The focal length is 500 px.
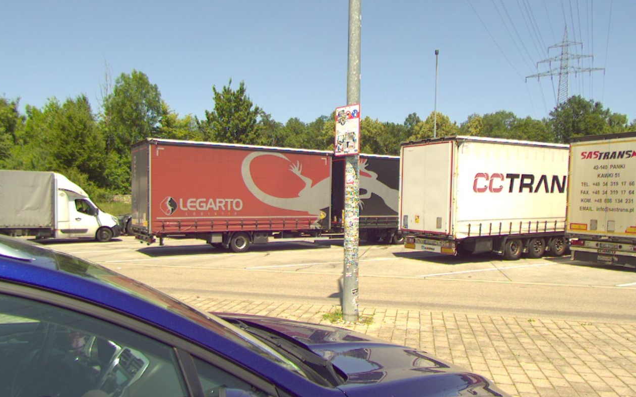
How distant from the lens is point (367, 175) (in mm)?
22385

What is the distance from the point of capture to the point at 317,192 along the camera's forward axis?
21.1 meters

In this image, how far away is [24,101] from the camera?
4295 cm

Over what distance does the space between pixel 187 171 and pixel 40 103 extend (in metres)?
32.8

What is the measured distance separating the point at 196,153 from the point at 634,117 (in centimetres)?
3770

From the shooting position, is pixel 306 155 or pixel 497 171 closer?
pixel 497 171

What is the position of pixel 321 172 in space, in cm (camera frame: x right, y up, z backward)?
(10, 106, -2103)

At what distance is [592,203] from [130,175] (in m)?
16.2

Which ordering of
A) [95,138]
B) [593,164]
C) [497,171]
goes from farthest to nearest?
[95,138], [497,171], [593,164]

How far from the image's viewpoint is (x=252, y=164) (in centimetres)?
1921

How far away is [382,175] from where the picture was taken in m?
22.9

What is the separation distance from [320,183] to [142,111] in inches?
984

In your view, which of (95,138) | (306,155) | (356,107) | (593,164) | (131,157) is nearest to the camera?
(356,107)

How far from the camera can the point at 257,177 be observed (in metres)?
19.3

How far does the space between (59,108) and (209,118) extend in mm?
13629

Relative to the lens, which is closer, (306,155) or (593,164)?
(593,164)

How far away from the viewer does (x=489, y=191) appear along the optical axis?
17168 mm

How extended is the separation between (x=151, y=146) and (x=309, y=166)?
21.5 feet

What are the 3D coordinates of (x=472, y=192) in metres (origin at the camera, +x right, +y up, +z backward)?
(5.05, 0.15, -16.70)

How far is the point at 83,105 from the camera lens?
43707 mm

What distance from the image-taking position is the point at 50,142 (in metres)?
37.7

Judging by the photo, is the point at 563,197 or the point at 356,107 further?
the point at 563,197

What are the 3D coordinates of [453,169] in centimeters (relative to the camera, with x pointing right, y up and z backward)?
(428, 87, -1622)
